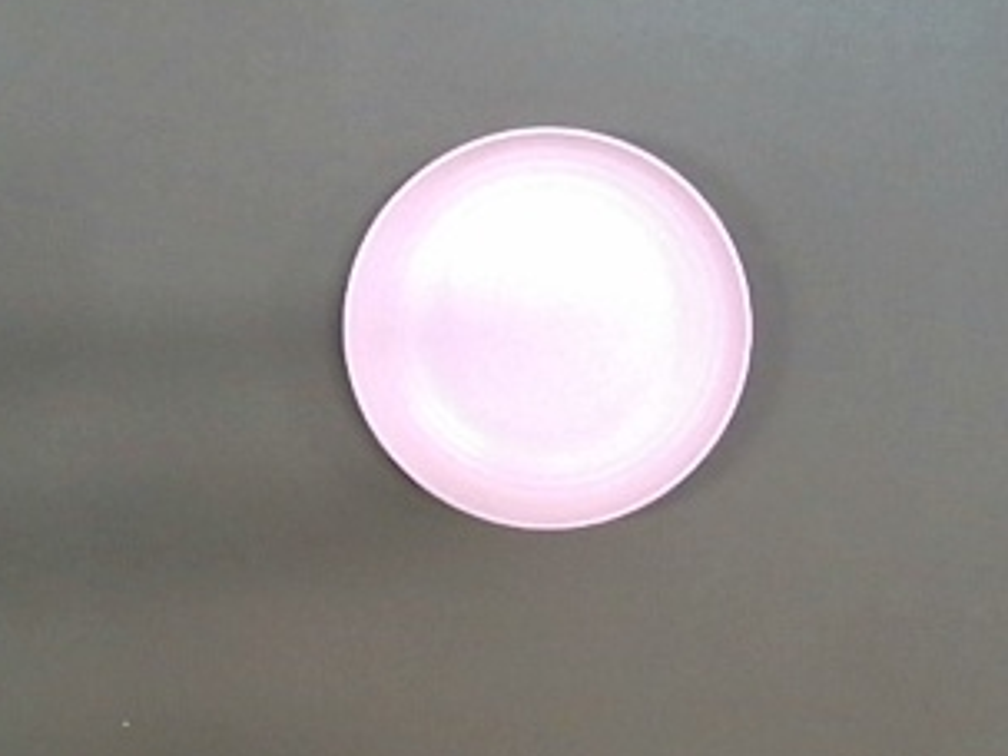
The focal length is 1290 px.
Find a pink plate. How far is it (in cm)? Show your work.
Pixel: (545, 326)
Edges: (343, 328), (751, 328)
Size in the image = 751 − 343 = 408 px
Actual size ≈ 19.7 cm
Distance = focal length × actual size / size in the image = 1290 × 19.7 / 408 = 62.3 cm
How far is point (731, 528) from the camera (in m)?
0.66
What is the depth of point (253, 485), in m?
0.66
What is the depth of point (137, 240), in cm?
63.4
